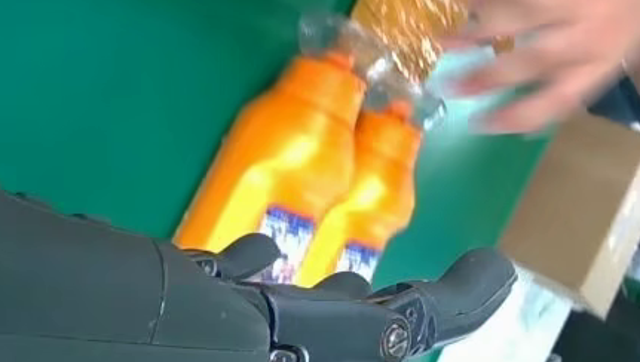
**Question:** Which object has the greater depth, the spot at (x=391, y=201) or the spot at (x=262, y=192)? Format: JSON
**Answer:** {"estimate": "spot at (x=391, y=201)"}

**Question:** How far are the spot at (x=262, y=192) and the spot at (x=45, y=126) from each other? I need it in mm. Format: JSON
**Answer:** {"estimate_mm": 112}

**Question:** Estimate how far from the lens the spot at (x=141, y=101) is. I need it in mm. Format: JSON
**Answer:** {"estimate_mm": 329}

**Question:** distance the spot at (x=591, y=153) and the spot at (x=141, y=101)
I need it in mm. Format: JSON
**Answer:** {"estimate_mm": 569}

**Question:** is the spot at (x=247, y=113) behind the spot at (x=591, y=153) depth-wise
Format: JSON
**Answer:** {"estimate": false}

